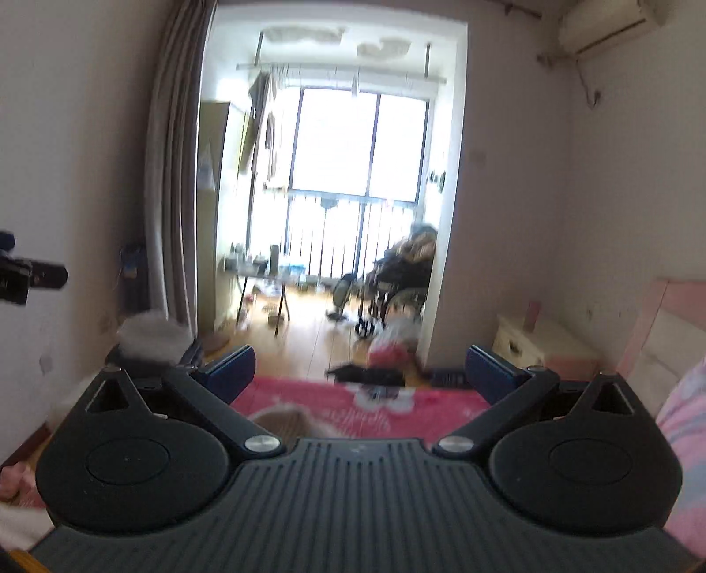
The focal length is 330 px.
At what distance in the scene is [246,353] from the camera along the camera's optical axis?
12.6 centimetres

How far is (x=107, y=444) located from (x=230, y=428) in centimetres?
2.9

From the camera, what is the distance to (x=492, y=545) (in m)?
0.034

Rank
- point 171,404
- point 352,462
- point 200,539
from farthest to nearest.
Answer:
point 171,404
point 352,462
point 200,539

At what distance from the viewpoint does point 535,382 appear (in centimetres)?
8.2

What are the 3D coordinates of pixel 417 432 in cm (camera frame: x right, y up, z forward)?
(17.9, -46.7, 97.2)

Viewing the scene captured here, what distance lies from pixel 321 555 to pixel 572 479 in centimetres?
4.4

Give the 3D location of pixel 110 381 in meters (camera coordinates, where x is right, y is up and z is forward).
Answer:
(-0.075, -0.028, 0.074)

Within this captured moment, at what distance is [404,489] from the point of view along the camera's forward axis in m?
0.047

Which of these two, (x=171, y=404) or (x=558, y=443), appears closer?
(x=558, y=443)

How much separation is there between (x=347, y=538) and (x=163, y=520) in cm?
2.9

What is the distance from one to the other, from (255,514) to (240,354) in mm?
88

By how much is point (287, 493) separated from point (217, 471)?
0.014 metres

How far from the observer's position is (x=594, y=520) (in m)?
0.033

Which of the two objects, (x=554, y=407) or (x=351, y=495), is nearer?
(x=351, y=495)

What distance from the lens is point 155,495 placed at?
0.038 metres

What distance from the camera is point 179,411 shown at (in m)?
0.073

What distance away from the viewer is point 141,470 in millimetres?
43

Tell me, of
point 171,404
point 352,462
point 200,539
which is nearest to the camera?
point 200,539

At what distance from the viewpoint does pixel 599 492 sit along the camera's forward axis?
0.037m

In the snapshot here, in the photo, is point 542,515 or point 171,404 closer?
point 542,515

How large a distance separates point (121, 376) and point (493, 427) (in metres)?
0.102

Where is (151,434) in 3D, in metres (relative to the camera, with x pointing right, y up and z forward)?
(-0.043, -0.031, 0.053)
